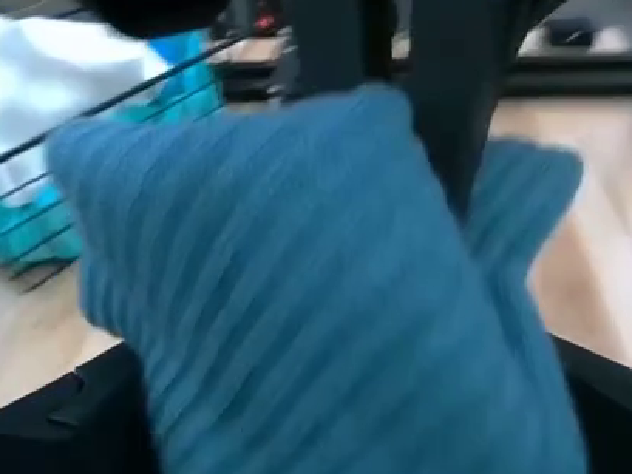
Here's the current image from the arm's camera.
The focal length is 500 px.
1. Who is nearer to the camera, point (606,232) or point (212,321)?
point (212,321)
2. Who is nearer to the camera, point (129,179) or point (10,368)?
point (129,179)
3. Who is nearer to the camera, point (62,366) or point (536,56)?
point (62,366)
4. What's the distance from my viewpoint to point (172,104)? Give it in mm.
406 mm
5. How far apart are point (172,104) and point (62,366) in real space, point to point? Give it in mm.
218 mm
